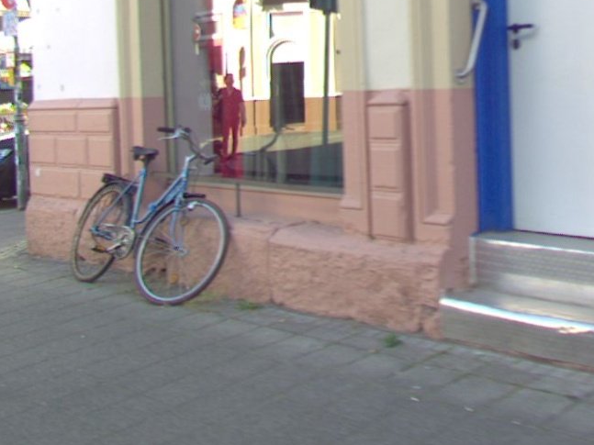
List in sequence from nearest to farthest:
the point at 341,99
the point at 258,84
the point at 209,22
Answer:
the point at 341,99 → the point at 258,84 → the point at 209,22

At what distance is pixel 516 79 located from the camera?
4.62m

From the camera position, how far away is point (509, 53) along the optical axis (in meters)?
4.61

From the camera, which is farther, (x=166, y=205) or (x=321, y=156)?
(x=166, y=205)

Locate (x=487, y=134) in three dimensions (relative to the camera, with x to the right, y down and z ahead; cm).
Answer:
(97, -43, 464)

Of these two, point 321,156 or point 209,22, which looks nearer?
point 321,156

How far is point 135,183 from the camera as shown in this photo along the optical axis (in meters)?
6.81

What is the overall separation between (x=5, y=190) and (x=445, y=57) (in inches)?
356

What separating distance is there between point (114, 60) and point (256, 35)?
116cm

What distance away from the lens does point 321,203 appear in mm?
5656

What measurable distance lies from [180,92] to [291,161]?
1.13 m

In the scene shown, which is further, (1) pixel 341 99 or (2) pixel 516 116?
(1) pixel 341 99

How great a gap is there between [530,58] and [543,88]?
0.18m

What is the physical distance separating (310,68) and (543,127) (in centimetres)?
273

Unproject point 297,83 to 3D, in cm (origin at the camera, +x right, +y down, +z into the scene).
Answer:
(1, -94, 649)

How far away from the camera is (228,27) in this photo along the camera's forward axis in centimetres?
699

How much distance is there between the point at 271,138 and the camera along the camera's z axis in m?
6.57

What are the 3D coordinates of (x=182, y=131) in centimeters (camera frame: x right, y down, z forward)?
(-75, -60, 632)

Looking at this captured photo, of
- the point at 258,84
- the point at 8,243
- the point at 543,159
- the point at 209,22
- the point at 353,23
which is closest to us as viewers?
the point at 543,159

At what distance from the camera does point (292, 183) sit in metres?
5.54

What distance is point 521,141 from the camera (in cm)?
465

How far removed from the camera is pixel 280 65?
21.1 feet

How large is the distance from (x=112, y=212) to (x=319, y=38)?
199 cm
